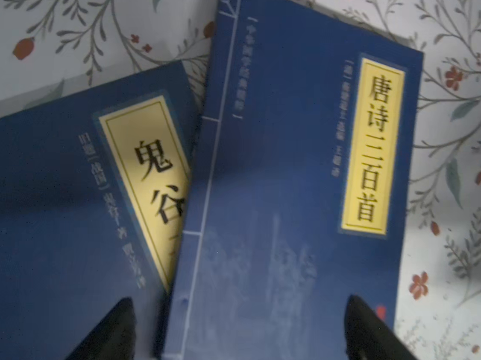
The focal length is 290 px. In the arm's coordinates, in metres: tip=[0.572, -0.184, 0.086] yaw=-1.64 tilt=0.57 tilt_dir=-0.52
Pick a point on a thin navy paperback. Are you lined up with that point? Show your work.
Thin navy paperback: pixel (293, 181)
Where the gripper would land: (215, 268)
Gap right in the image ≈ 0.042 m
Gap up in the image ≈ 0.036 m
Image right, in the arm's axes = (cos(yaw), sin(yaw)) = (cos(-1.64), sin(-1.64)) = (-0.069, -0.998)
Image up, in the arm's axes = (-sin(yaw), cos(yaw)) = (0.998, -0.069)
Move = gap right × image right + gap up × image up = 0.042 × (-0.069, -0.998) + 0.036 × (0.998, -0.069) = (0.033, -0.044) m
New position = tip + move = (0.572, -0.184) + (0.033, -0.044) = (0.605, -0.228) m
Length of the move = √(0.033² + (-0.044)²) = 0.055 m
Lined up (within 0.02 m)? 0.055 ≥ 0.02, so no
